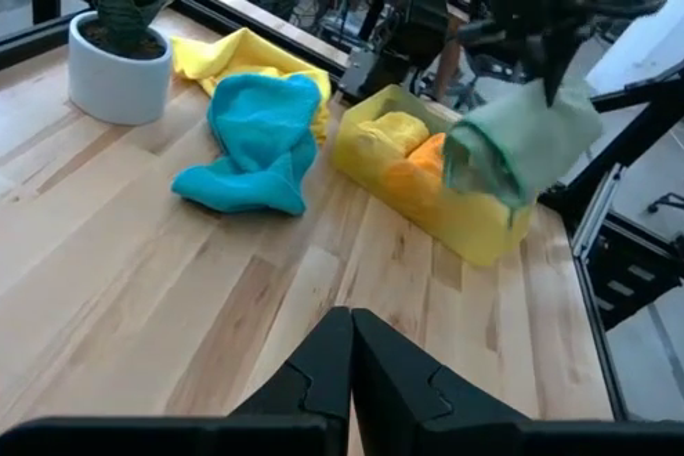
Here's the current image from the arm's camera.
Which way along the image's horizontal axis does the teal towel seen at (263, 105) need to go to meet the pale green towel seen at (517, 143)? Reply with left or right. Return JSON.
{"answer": "right"}
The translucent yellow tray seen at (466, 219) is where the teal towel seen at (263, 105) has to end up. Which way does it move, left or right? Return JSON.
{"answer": "right"}
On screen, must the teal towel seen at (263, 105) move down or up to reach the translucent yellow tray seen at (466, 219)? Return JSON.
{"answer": "down"}
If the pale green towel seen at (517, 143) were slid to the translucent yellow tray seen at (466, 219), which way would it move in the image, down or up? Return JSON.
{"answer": "down"}
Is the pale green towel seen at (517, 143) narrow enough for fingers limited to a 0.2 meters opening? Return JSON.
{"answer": true}
